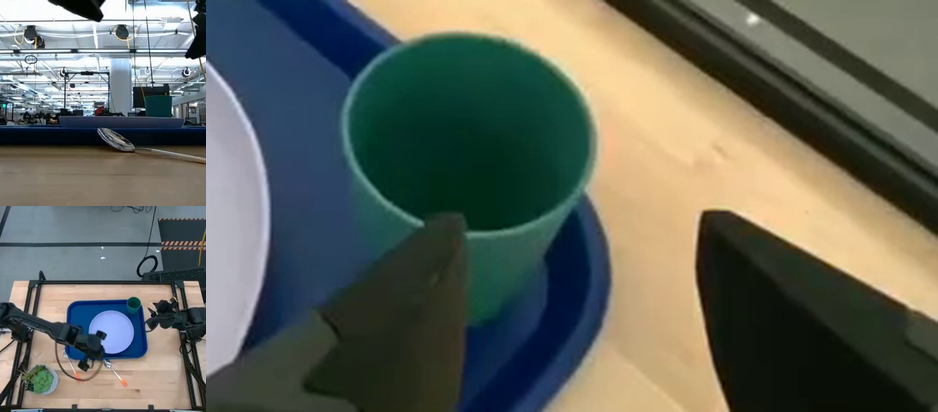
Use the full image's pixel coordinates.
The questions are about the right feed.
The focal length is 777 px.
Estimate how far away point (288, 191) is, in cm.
32.9
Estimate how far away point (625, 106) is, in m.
0.387
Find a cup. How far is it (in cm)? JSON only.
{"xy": [468, 161], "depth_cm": 29.5}
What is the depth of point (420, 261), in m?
0.086
